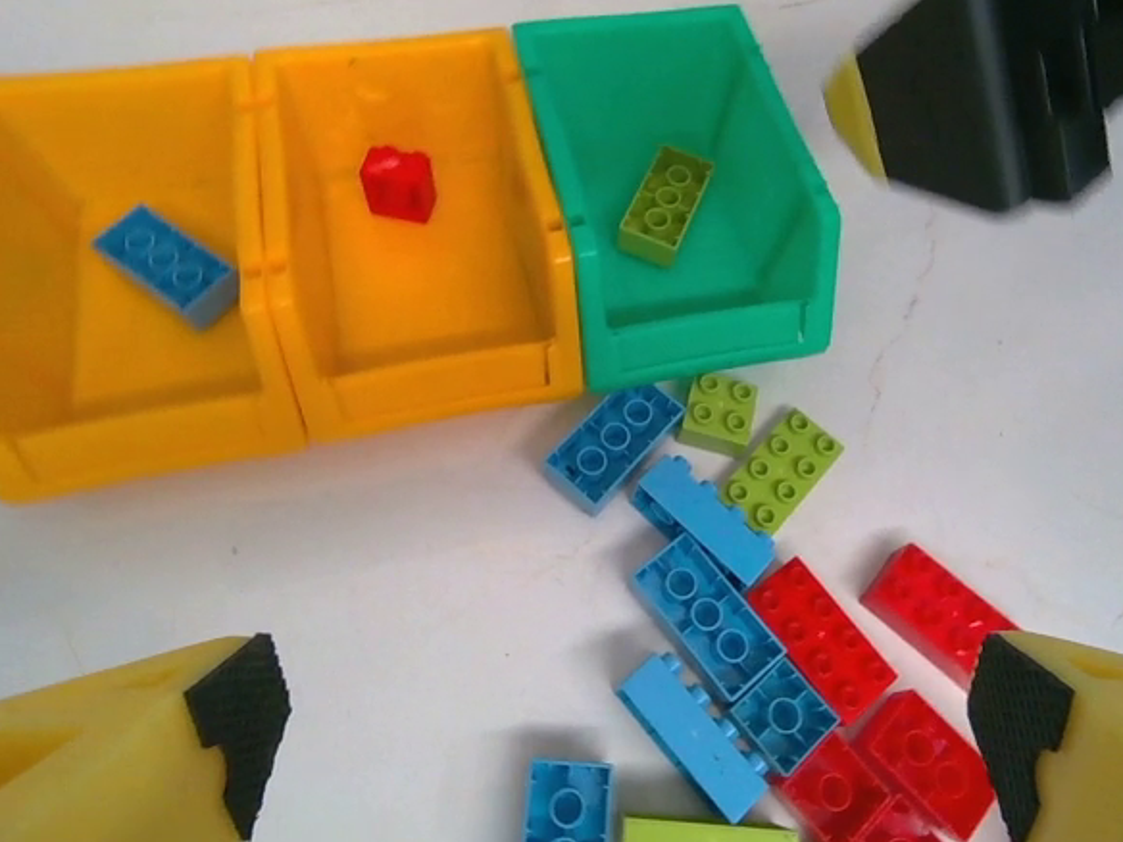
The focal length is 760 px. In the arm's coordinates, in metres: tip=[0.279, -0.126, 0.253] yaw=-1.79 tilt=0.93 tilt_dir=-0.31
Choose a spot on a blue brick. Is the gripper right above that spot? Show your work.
Blue brick: at (175, 268)
Spot straight below the gripper: (555, 745)
Error right in the image ~ -0.186 m
Error up in the image ~ 0.203 m
Image right, in the arm's axes = (cos(yaw), sin(yaw)) = (cos(-1.79), sin(-1.79)) = (-0.217, -0.976)
Image up, in the arm's axes = (-sin(yaw), cos(yaw)) = (0.976, -0.217)
Move = error right * image right + error up * image up = -0.186 * (-0.217, -0.976) + 0.203 * (0.976, -0.217) = (0.238, 0.137) m
New position = tip + move = (0.279, -0.126) + (0.238, 0.137) = (0.517, 0.011) m
Length of the move = sqrt(0.238**2 + 0.137**2) = 0.275 m
Lined up (within 0.02 m)? 0.275 >= 0.02, so no
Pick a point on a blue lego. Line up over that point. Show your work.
Blue lego: at (683, 589)
Spot straight below the gripper: (555, 745)
Error right in the image ~ 0.052 m
Error up in the image ~ 0.061 m
Image right, in the arm's axes = (cos(yaw), sin(yaw)) = (cos(-1.79), sin(-1.79)) = (-0.217, -0.976)
Image up, in the arm's axes = (-sin(yaw), cos(yaw)) = (0.976, -0.217)
Move = error right * image right + error up * image up = 0.052 * (-0.217, -0.976) + 0.061 * (0.976, -0.217) = (0.048, -0.064) m
New position = tip + move = (0.279, -0.126) + (0.048, -0.064) = (0.327, -0.190) m
Length of the move = sqrt(0.048**2 + (-0.064)**2) = 0.080 m
Lined up already (within 0.02 m)? 0.080 >= 0.02, so no
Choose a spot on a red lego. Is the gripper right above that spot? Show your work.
Red lego: at (850, 675)
Spot straight below the gripper: (555, 745)
Error right in the image ~ 0.119 m
Error up in the image ~ 0.026 m
Image right, in the arm's axes = (cos(yaw), sin(yaw)) = (cos(-1.79), sin(-1.79)) = (-0.217, -0.976)
Image up, in the arm's axes = (-sin(yaw), cos(yaw)) = (0.976, -0.217)
Move = error right * image right + error up * image up = 0.119 * (-0.217, -0.976) + 0.026 * (0.976, -0.217) = (0.000, -0.122) m
New position = tip + move = (0.279, -0.126) + (0.000, -0.122) = (0.279, -0.248) m
Length of the move = sqrt(0.000**2 + (-0.122)**2) = 0.122 m
Lined up (within 0.02 m)? 0.122 >= 0.02, so no
